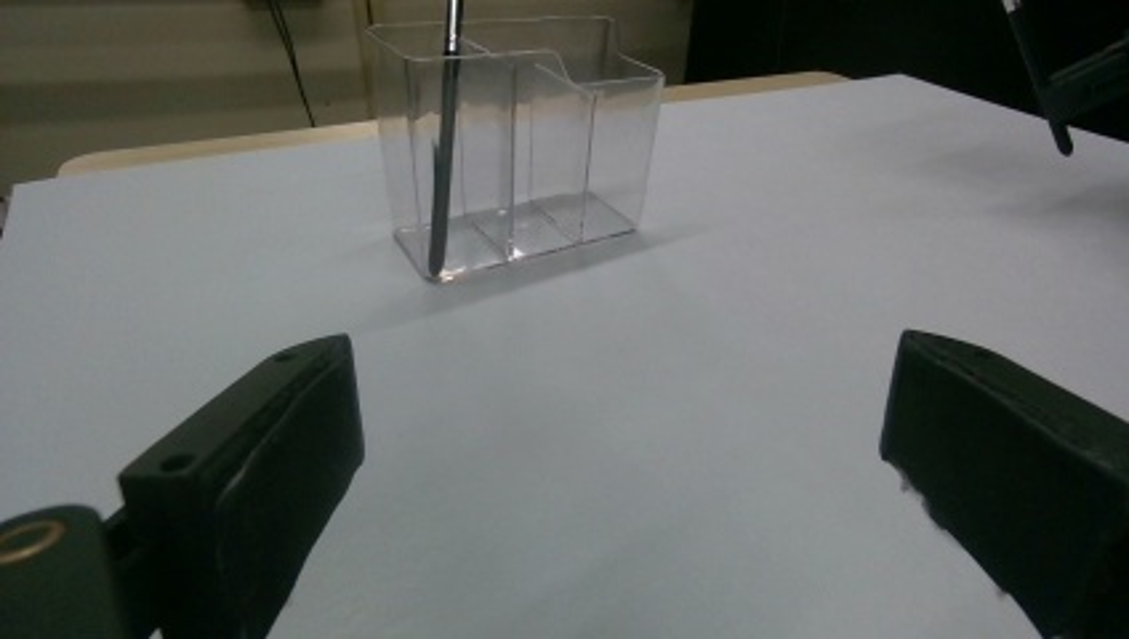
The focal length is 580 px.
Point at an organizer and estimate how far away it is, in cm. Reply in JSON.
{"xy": [557, 99], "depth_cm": 25.0}
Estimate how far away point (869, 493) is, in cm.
19.3
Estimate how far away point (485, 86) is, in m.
0.228
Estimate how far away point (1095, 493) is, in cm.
5.5
